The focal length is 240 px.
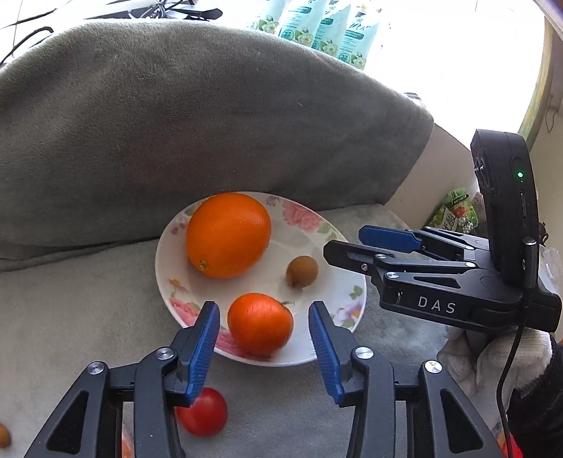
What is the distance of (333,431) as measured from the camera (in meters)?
0.13

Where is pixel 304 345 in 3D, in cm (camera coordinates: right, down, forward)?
(1.7, 8.0, 15.2)

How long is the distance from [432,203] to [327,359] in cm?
66.9

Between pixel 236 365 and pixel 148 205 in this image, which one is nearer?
pixel 236 365

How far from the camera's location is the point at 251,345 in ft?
0.41

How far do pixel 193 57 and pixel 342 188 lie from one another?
0.25m

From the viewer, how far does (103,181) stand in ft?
0.46

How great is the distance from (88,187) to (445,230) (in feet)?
1.00

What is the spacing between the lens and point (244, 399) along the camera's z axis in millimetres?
132

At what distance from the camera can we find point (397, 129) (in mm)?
280

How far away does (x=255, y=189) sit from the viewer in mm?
255

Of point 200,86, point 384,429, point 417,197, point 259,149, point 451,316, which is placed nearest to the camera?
point 384,429

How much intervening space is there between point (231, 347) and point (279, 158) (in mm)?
179

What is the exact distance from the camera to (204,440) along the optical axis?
102 mm

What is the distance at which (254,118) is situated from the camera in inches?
7.37

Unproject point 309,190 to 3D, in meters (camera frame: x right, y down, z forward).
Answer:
(0.034, -0.047, 0.291)

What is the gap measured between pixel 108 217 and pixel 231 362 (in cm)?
15.6

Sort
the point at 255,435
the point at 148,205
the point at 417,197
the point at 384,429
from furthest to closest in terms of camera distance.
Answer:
the point at 417,197 > the point at 148,205 > the point at 255,435 > the point at 384,429

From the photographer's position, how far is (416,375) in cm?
6.3

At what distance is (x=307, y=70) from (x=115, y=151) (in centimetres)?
16.5

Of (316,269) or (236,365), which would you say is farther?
(316,269)

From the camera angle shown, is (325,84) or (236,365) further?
(325,84)

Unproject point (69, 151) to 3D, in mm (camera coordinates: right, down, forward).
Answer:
(-136, -55, 106)
